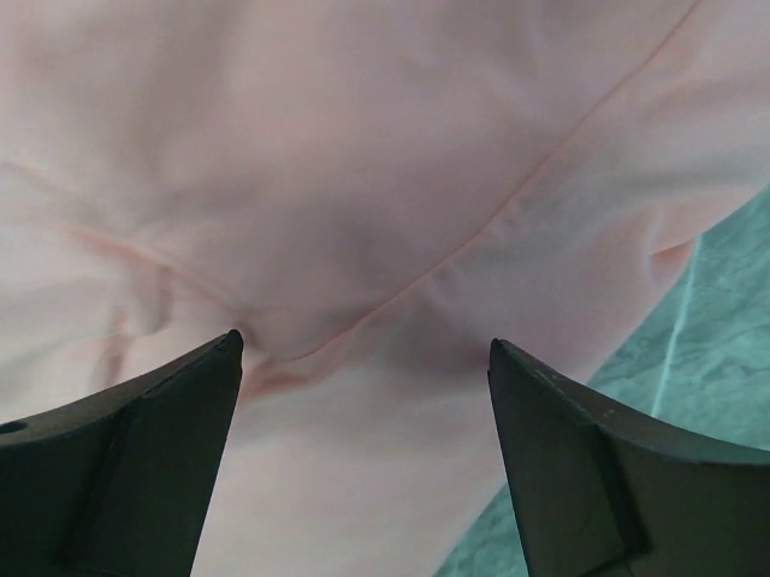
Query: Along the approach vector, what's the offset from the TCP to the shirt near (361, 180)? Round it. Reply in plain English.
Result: 4 cm more.
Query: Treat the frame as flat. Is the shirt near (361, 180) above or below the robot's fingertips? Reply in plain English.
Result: In the frame, the shirt near (361, 180) is above the robot's fingertips.
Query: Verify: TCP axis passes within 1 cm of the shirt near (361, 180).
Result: Nope
